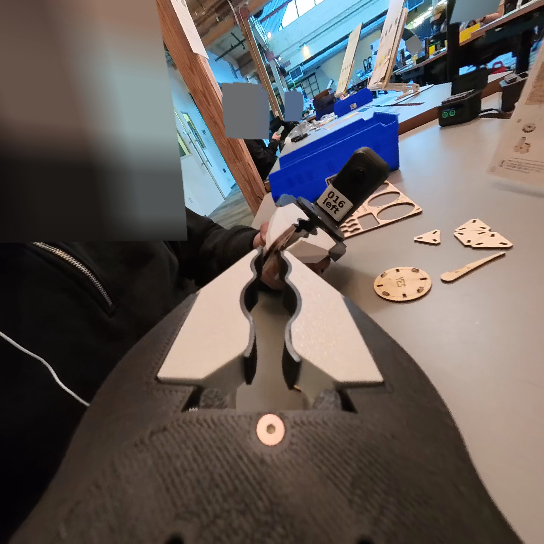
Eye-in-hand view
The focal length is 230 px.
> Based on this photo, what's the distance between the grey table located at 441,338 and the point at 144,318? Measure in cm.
around 30.2 centimeters
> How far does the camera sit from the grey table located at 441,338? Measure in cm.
around 18.2 centimeters
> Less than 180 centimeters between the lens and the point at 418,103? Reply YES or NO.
YES
